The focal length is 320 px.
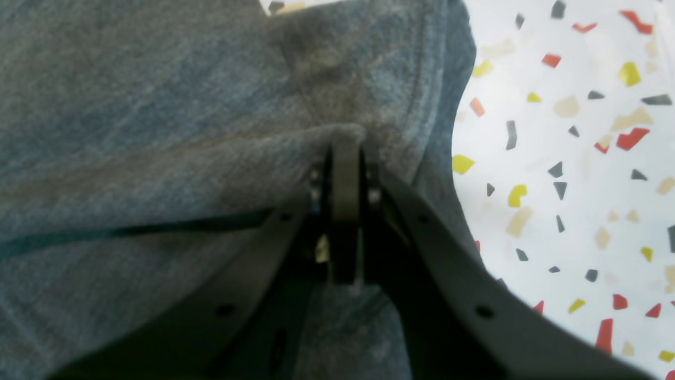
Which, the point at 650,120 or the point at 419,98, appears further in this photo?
the point at 650,120

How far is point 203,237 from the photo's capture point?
0.140 metres

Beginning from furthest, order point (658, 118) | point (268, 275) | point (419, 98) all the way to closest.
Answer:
1. point (658, 118)
2. point (419, 98)
3. point (268, 275)

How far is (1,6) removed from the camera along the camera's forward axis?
0.470 feet

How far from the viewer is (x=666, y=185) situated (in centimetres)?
16.1

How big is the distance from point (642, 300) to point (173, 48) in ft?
0.853

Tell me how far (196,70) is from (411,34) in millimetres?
90

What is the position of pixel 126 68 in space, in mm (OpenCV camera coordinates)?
(-87, -50, 138)

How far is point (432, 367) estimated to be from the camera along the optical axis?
7.0cm

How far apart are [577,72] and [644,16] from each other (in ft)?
0.154

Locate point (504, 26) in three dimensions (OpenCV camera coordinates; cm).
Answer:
(8.5, -8.3, 16.1)

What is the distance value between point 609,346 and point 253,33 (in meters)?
0.235

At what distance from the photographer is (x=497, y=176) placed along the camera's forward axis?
162 mm

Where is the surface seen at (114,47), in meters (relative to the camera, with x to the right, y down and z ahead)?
(-0.093, -0.059, 0.140)

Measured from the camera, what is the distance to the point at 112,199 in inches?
5.17

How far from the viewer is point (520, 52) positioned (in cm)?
16.1

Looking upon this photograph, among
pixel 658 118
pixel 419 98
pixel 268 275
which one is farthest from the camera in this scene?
pixel 658 118

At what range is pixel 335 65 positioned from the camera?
0.447ft

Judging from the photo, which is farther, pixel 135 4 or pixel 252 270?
pixel 135 4

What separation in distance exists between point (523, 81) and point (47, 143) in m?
0.218

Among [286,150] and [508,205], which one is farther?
[508,205]

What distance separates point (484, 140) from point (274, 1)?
0.127 m

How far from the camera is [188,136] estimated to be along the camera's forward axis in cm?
14.0
